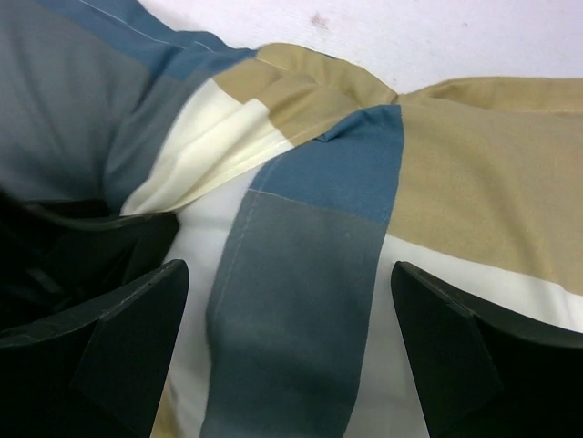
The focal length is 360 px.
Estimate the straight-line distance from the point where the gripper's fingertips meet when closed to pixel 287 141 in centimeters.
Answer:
6.9

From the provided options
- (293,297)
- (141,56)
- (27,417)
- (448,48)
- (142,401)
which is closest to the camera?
(27,417)

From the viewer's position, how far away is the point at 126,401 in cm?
9.6

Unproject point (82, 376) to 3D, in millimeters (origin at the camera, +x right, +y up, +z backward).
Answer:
(-45, -34, -77)

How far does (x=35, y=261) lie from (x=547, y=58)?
42.7 centimetres

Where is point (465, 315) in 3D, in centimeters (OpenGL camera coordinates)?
(4.2, -2.3, -8.5)

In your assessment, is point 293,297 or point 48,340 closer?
point 48,340

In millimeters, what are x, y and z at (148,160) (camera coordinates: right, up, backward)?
(-75, 31, -191)

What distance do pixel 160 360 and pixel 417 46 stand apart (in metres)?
0.350

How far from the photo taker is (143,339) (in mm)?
107

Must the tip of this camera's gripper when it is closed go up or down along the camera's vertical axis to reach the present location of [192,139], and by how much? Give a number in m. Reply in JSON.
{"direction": "up", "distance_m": 0.059}

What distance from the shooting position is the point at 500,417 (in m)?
0.070

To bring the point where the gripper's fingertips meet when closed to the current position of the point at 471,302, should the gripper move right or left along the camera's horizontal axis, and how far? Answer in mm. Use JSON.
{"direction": "right", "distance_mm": 51}

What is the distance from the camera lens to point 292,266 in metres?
0.156

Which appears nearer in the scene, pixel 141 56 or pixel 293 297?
pixel 293 297

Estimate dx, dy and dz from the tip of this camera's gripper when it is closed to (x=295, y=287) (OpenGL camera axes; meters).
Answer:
(0.005, -0.011, -0.004)

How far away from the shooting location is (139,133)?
0.196m

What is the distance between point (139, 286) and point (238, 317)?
49 millimetres

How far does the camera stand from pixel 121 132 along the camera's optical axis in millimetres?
198

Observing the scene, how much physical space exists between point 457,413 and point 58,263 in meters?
0.138

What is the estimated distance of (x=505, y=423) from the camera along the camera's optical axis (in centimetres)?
7.0

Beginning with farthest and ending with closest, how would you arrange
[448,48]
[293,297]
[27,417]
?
1. [448,48]
2. [293,297]
3. [27,417]

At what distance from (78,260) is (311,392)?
10.8cm

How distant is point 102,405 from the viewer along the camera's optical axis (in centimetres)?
8.5

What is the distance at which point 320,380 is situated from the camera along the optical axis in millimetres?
147

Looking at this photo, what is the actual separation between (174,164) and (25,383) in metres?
0.133

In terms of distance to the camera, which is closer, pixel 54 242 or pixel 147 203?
pixel 54 242
